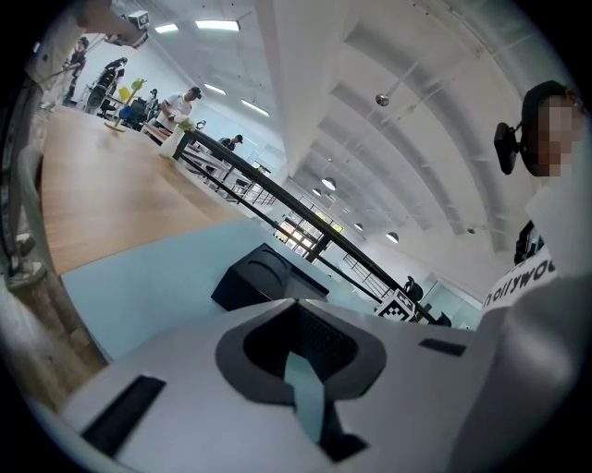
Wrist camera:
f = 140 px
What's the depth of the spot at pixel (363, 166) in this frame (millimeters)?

4123 mm

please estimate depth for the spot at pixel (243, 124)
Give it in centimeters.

405.1 cm

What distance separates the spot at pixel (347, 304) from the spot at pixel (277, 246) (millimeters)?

466 mm

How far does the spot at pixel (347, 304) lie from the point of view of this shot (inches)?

25.2 in

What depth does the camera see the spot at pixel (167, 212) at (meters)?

0.310 m

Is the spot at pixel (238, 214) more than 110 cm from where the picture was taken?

no

